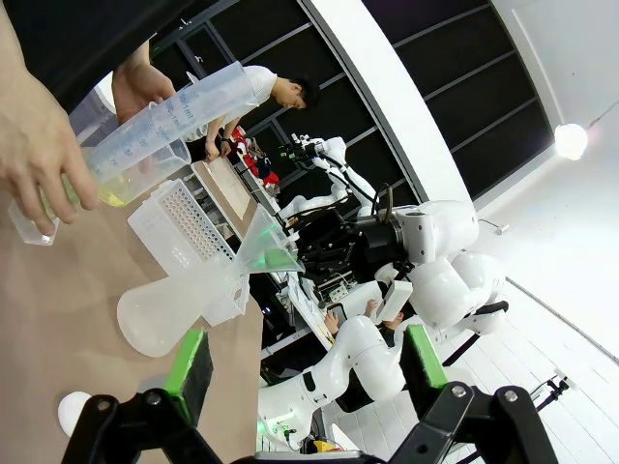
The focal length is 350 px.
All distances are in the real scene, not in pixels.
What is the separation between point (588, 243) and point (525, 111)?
2514mm

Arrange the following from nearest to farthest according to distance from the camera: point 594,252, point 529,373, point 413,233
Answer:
point 413,233 < point 529,373 < point 594,252

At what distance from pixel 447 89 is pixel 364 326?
4313 millimetres

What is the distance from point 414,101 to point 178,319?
13.827ft

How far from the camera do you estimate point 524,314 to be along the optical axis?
2720 millimetres

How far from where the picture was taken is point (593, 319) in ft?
6.933

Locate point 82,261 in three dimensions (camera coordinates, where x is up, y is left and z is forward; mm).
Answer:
(-31, 302, 406)

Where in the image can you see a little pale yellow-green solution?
[109,191]

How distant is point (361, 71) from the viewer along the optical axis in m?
3.816

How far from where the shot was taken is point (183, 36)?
3.866 metres

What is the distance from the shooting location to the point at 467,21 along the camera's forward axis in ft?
12.933

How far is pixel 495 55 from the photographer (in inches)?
160.75

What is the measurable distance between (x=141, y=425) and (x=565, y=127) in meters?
3.506

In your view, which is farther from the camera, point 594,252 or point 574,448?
point 594,252

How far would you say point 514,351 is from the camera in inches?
97.23

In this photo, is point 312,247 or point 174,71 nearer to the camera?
point 312,247

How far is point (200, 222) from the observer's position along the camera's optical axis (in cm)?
79.9

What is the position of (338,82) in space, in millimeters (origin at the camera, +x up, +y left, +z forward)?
(1959, -413, 4100)
